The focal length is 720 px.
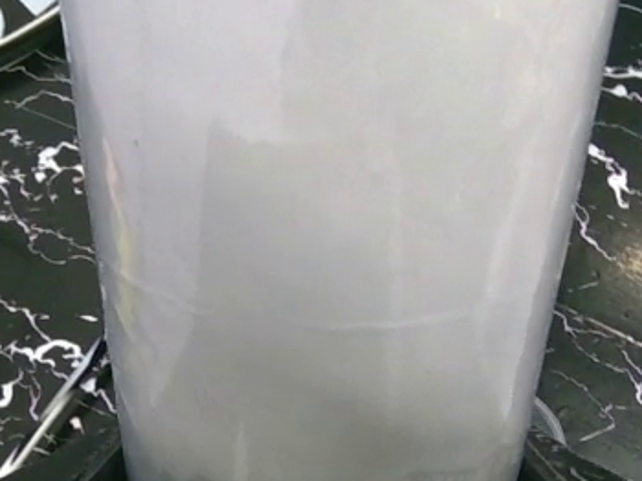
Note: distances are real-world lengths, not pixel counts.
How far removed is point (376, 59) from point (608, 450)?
0.297 m

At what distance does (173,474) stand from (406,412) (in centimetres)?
3.1

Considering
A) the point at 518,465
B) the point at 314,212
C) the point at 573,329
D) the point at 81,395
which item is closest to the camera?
the point at 314,212

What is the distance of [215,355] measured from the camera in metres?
0.080

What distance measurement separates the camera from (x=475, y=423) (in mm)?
86

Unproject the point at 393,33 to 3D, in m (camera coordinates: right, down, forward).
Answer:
(0.007, -0.019, 0.069)

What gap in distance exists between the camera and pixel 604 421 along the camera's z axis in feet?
1.051

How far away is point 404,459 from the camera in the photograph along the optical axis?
82 mm

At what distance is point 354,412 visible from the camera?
7.9 centimetres

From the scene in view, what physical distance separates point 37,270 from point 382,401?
0.381m

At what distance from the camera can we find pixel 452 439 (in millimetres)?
85

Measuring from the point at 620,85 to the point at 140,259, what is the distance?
1.237ft

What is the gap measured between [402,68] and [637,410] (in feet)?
0.987

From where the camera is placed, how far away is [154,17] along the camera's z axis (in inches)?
2.87

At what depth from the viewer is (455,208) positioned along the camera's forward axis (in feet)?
0.248

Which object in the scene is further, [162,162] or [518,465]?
[518,465]

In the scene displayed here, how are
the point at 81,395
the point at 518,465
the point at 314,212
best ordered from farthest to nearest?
the point at 81,395
the point at 518,465
the point at 314,212

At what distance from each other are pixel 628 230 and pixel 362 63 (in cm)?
32.8

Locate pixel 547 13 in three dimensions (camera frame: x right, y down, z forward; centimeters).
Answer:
(2.3, -2.3, 7.4)

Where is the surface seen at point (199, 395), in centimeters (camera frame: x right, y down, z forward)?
(-1.4, 1.8, 8.2)

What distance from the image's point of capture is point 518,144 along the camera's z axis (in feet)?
0.253

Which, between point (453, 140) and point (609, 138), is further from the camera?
point (609, 138)

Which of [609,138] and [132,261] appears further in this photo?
[609,138]
